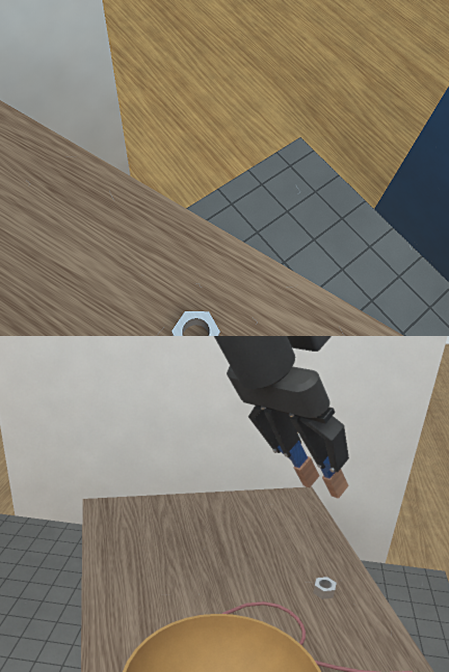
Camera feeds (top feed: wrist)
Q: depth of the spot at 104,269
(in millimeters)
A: Approximately 354 millimeters.
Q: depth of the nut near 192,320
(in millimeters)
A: Approximately 328 millimeters.
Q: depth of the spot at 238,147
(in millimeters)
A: Approximately 1395 millimeters.
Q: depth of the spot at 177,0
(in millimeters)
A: Approximately 1712 millimeters.
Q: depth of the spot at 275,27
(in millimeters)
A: Approximately 1677 millimeters.
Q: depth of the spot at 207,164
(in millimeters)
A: Approximately 1358 millimeters.
